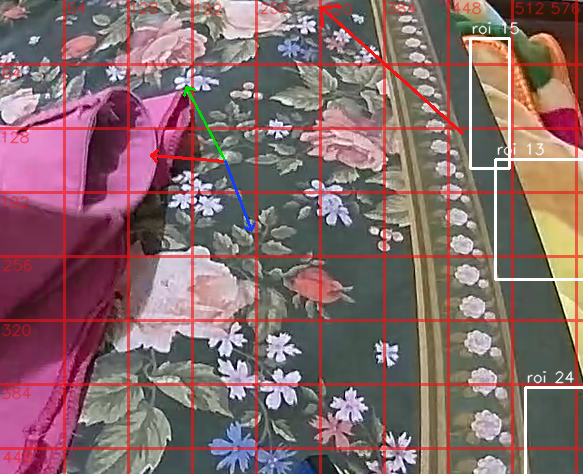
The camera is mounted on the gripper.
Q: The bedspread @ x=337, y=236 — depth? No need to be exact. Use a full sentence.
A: The bedspread @ x=337, y=236 has a depth from the camera of 0.25 meters.
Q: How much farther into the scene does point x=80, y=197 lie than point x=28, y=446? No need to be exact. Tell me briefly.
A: Depth-wise, point x=80, y=197 exceeds point x=28, y=446 by 0.06 meters.
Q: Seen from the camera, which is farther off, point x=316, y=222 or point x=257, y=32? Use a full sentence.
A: Of point x=316, y=222 and point x=257, y=32, the more distant from the viewpoint is point x=257, y=32.
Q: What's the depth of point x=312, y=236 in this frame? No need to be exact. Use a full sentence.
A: As far as I can tell, point x=312, y=236 is 0.25 meters from the camera.
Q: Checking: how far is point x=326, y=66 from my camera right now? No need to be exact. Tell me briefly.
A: Point x=326, y=66 has a depth from the camera of 0.36 meters.
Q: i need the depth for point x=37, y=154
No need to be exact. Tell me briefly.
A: In camera coordinates, point x=37, y=154 has a depth of 0.22 meters.
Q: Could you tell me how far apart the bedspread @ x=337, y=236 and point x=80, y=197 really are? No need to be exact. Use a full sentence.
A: In the real scene, the bedspread @ x=337, y=236 and point x=80, y=197 are separated by 0.11 meters, point to point.
